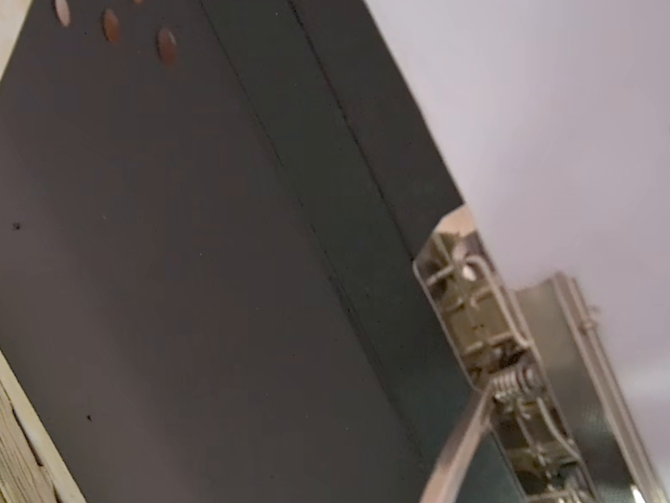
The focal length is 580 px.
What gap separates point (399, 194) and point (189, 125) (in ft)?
0.202

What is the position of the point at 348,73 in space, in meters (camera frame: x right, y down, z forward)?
(0.003, -0.031, 0.119)

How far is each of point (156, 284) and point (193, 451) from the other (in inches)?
2.26

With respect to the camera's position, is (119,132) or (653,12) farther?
(119,132)

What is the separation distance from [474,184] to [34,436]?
30.4cm

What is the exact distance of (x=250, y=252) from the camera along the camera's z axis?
0.151 meters

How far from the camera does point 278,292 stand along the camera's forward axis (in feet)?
0.486

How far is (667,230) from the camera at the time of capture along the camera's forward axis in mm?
86

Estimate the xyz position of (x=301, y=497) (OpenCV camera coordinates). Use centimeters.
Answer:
(-1.0, 6.9, 16.6)

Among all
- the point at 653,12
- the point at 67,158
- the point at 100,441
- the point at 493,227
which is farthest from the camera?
the point at 100,441

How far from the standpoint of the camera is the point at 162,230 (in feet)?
0.566

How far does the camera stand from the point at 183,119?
15.3 centimetres

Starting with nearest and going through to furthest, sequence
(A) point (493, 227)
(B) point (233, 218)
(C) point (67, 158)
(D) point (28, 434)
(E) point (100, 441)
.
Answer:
1. (A) point (493, 227)
2. (B) point (233, 218)
3. (C) point (67, 158)
4. (E) point (100, 441)
5. (D) point (28, 434)

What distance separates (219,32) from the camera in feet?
0.454

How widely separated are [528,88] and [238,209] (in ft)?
0.255

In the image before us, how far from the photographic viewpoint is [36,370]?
0.902ft

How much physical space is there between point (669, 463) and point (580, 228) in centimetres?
4.1

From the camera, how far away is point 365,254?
127 millimetres

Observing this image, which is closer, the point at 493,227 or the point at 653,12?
the point at 653,12

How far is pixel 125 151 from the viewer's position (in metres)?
0.173

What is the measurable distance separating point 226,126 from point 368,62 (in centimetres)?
4.3

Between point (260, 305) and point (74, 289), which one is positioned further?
point (74, 289)

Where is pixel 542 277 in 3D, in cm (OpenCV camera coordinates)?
(3.6, 0.5, 9.9)
